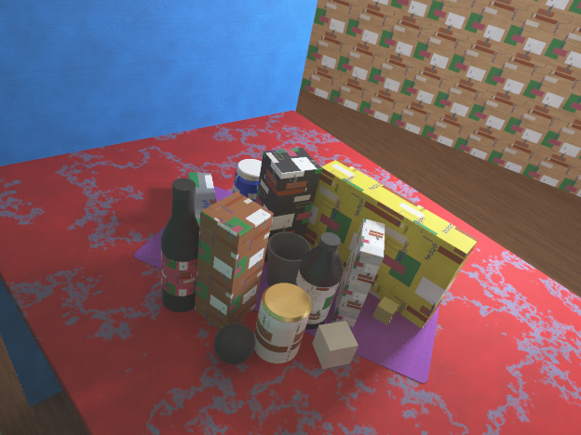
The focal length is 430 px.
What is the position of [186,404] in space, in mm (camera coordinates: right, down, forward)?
(-141, 256, 578)

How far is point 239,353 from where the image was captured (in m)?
0.61

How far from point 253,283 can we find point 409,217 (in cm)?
27.4

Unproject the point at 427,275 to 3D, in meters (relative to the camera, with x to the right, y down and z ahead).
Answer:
(0.232, 0.098, 0.707)

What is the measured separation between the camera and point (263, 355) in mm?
643

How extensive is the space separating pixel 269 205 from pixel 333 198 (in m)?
0.12

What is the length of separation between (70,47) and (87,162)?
0.771ft

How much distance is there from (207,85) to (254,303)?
0.66 metres

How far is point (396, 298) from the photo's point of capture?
2.528 ft

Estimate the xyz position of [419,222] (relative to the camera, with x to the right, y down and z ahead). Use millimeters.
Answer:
(212, 9, 690)

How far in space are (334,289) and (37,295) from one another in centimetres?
46.3

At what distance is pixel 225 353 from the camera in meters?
0.60

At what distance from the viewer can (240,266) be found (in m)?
0.60

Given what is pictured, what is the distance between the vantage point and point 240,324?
0.63 meters

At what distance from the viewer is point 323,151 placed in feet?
4.03

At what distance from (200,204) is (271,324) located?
0.35 meters

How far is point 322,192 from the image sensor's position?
0.79m

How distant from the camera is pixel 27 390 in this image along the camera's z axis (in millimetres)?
1322
